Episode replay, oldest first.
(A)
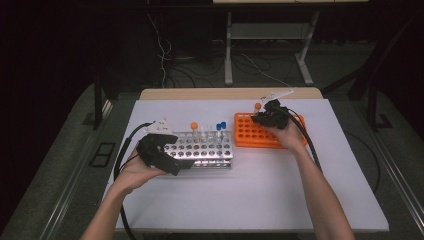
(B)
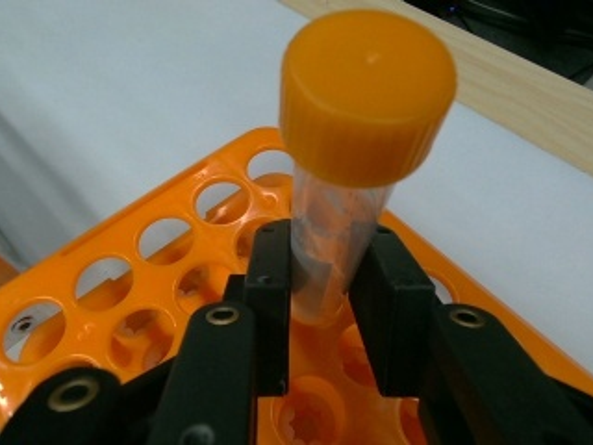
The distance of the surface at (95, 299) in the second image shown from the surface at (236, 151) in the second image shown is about 2.7 inches.
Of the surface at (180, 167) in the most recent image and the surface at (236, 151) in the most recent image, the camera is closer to the surface at (236, 151) in the most recent image.
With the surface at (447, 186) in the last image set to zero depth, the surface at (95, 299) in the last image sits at -3.2 inches.
